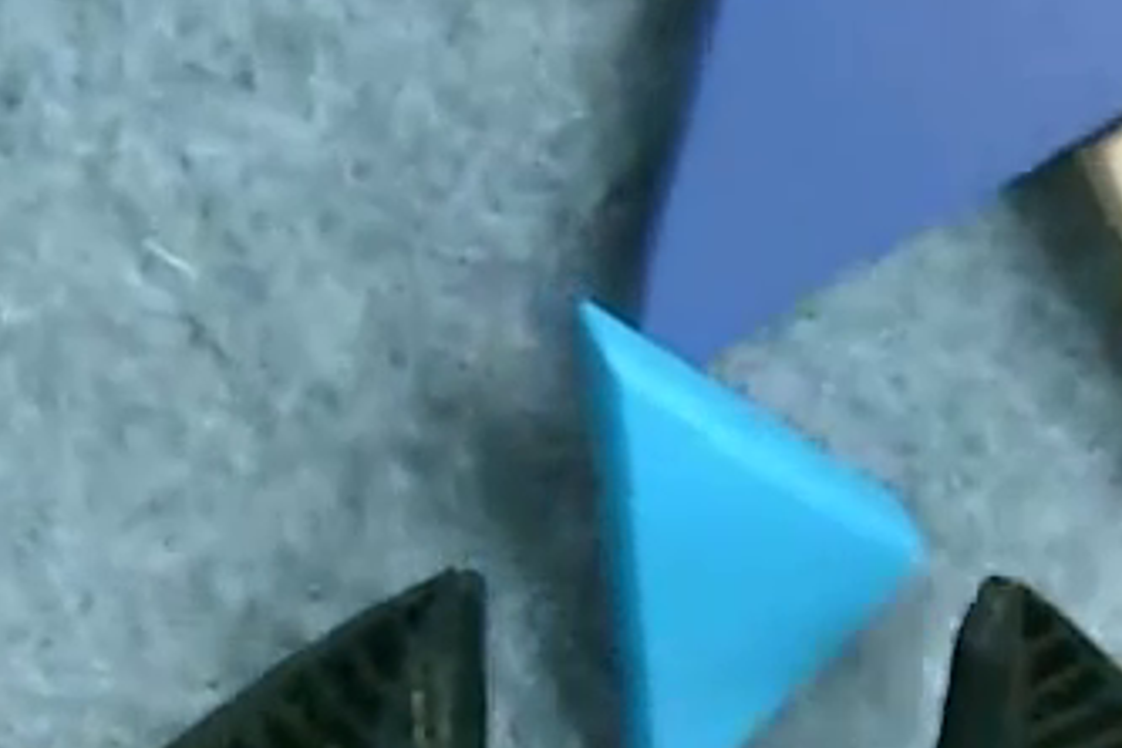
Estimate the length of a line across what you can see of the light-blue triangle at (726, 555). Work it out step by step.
Real span ≈ 2.5 cm
Endpoints: (601, 568), (919, 537)
Span in the image = √((919 − 601)² + (568 − 537)²) = 320 px
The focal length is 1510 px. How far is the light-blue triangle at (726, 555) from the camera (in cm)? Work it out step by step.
Depth = focal length × real span / span in the image = 1510 × 2.5 / 320 = 11.8 cm
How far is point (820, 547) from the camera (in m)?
0.115
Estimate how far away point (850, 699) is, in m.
0.129
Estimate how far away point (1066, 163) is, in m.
0.120
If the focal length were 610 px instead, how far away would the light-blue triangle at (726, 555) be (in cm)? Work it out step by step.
Depth = focal length × real span / span in the image = 610 × 2.5 / 320 = 4.8 cm
